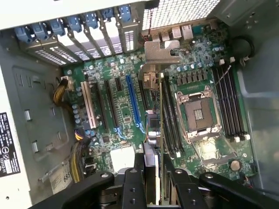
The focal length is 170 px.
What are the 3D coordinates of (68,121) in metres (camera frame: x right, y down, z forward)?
(-0.125, 0.027, 0.304)

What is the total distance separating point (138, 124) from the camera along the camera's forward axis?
1.025ft

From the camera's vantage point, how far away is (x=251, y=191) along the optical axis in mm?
84

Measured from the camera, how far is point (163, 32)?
305mm

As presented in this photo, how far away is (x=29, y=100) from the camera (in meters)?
0.21

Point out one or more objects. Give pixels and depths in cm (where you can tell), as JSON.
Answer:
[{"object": "motherboard", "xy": [122, 109], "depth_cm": 32.3}, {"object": "gpu", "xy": [160, 109]}, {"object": "CPU socket", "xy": [198, 113], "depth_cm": 32.7}]

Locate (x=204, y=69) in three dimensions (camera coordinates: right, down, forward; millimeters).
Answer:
(125, -71, 326)

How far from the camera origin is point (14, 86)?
7.39 inches

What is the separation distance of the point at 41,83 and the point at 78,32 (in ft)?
0.32

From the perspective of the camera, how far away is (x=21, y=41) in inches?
8.13

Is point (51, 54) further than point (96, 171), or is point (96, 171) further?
point (96, 171)

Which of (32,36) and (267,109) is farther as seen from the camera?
(267,109)

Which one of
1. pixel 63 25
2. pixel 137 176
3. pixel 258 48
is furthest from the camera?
pixel 258 48

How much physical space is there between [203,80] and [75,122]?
253 millimetres

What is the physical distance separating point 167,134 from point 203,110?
0.273 ft

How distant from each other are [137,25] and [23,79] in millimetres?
155

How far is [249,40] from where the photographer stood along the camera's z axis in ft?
0.91

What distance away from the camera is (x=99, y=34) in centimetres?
22.2
